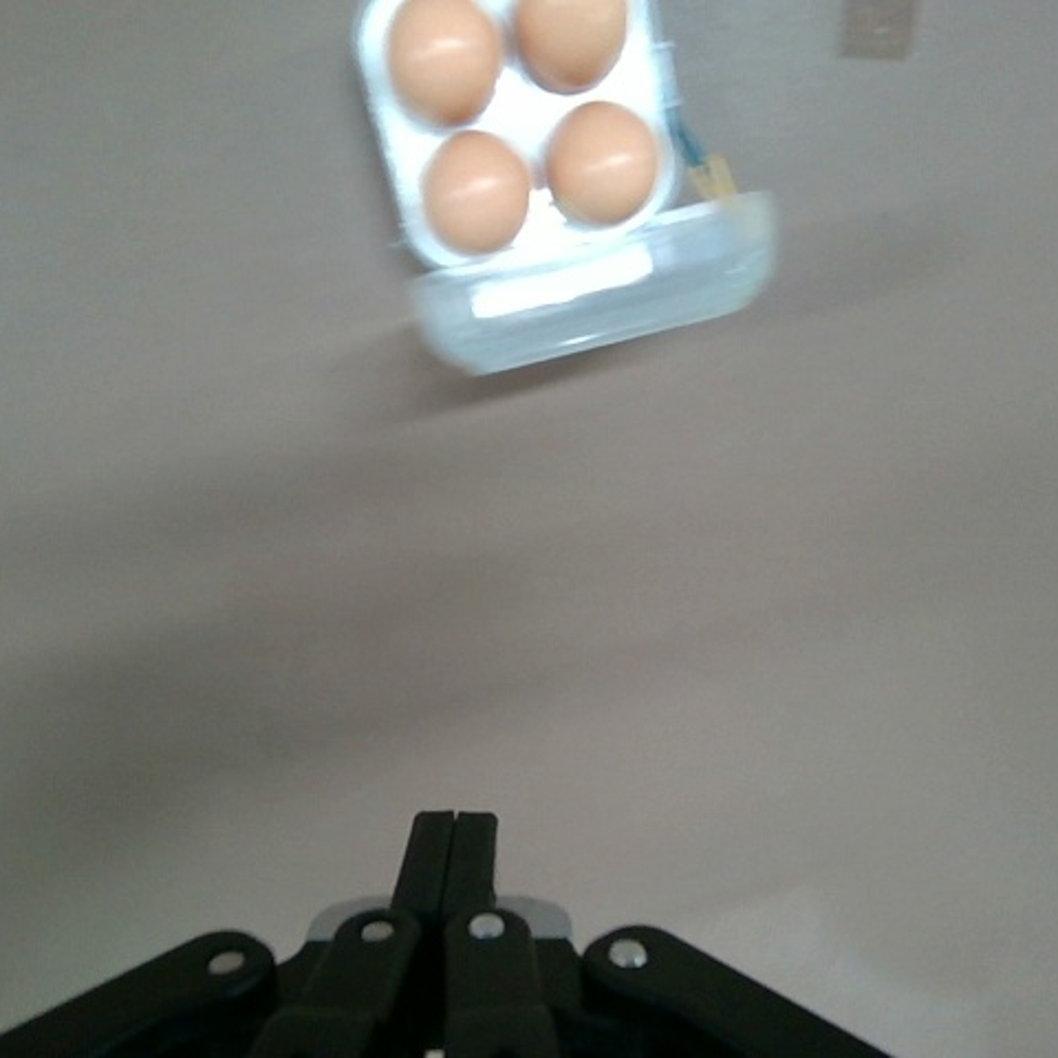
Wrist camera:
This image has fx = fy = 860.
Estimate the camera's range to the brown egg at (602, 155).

28.6 centimeters

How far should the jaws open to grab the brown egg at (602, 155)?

3.7 centimeters

